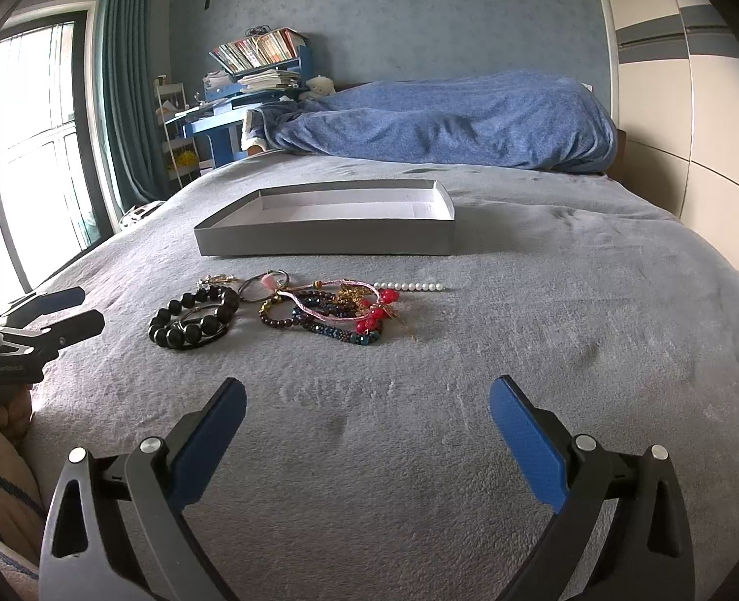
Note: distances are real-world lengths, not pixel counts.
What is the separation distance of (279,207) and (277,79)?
3.616ft

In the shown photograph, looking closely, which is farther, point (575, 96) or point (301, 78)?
point (301, 78)

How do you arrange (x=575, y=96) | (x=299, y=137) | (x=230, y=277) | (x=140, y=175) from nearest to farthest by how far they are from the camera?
1. (x=230, y=277)
2. (x=575, y=96)
3. (x=299, y=137)
4. (x=140, y=175)

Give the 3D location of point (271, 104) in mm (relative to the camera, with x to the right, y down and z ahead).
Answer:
(-417, -839, 1052)

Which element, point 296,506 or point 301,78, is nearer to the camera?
point 296,506

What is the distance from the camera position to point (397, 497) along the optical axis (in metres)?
0.106

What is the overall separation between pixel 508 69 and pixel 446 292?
1.783 m

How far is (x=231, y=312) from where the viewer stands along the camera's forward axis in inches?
8.64

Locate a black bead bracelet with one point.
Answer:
(191,316)

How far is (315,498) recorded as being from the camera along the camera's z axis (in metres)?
0.107

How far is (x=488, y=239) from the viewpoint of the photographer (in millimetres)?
319

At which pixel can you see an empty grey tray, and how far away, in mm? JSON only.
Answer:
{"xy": [324, 235], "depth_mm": 290}

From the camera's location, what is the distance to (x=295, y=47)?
126.8cm

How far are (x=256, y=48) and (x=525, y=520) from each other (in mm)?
2136

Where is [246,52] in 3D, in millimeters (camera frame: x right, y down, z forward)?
(-750, -1522, 1279)

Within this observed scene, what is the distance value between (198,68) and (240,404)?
2541 millimetres

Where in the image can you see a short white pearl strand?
[408,285]

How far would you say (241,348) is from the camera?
19.3 centimetres

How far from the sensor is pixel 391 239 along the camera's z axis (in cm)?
28.5

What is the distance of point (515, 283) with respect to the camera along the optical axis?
0.241 meters

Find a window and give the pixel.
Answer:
[34, 147]
